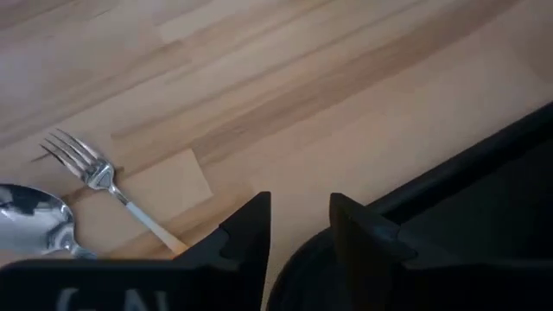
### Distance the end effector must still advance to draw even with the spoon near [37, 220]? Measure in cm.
6.0 cm

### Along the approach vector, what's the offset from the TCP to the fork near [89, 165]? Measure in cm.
9.4 cm

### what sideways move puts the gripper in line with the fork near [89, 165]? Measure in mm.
left by 150 mm

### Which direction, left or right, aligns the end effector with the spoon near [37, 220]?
left

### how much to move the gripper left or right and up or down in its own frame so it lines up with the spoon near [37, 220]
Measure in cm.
left by 16.9 cm, down by 4.5 cm

